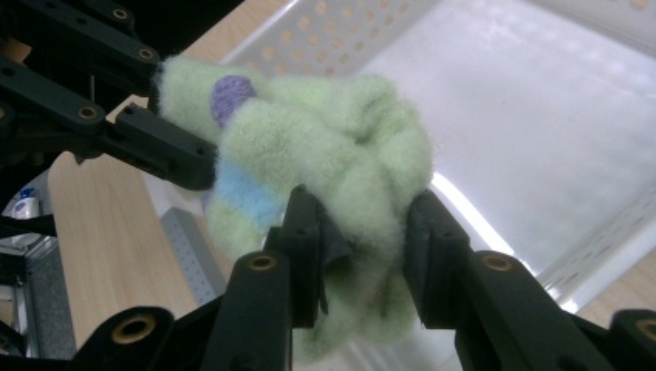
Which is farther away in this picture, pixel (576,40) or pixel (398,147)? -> Of pixel (576,40) and pixel (398,147), the more remote from the camera is pixel (576,40).
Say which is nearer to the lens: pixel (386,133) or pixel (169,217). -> When pixel (386,133) and pixel (169,217) are compared by distance to the camera, the closer is pixel (386,133).
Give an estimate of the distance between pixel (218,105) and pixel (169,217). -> The 3D distance between pixel (218,105) and pixel (169,217) comes to 10 centimeters.
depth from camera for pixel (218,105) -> The distance from the camera to pixel (218,105) comes out to 9 centimeters.
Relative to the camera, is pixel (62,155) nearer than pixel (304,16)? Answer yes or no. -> no
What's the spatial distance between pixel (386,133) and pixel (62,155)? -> Pixel (386,133) and pixel (62,155) are 42 centimeters apart.
